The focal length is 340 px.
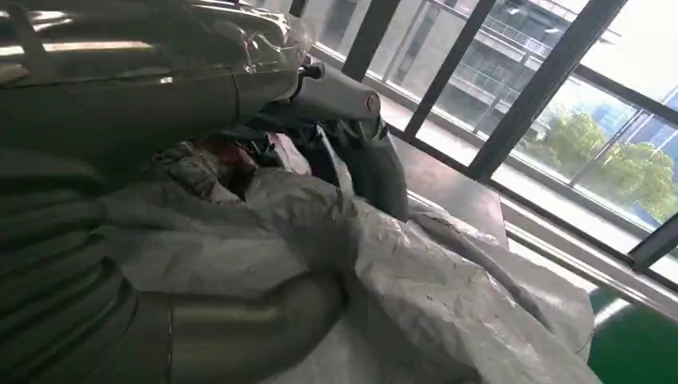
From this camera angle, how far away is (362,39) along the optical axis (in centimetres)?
239.0
